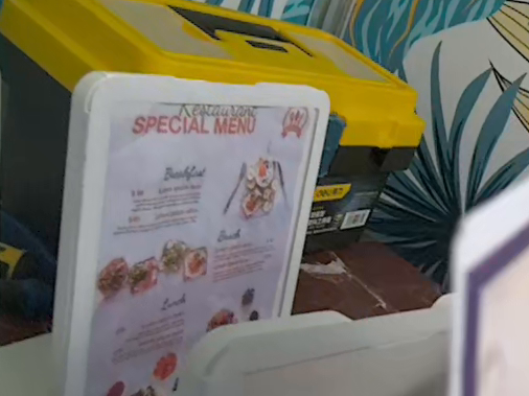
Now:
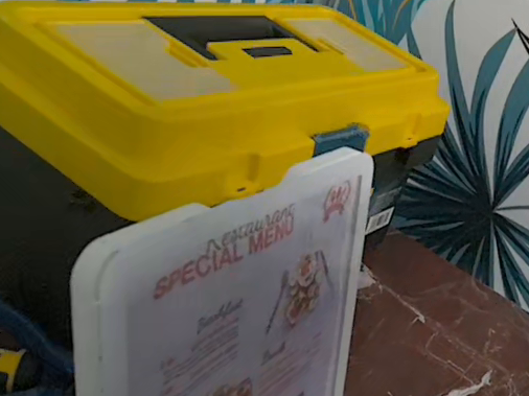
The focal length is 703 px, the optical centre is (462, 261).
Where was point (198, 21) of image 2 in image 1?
[213, 17]
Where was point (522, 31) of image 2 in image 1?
[497, 71]
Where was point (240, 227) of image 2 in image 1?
[209, 105]
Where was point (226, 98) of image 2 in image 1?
[221, 62]
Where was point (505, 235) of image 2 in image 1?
hidden
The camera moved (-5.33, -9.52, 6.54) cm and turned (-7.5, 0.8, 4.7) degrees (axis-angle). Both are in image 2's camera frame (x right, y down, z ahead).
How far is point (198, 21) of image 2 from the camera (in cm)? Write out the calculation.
Same point in image 1: (213, 17)
Lens distortion: small, but non-square pixels can throw off triangulation
Depth: about 51.9 cm
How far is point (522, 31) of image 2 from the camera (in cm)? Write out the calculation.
Same point in image 1: (497, 71)
Lens distortion: small, but non-square pixels can throw off triangulation
Depth: about 72.1 cm
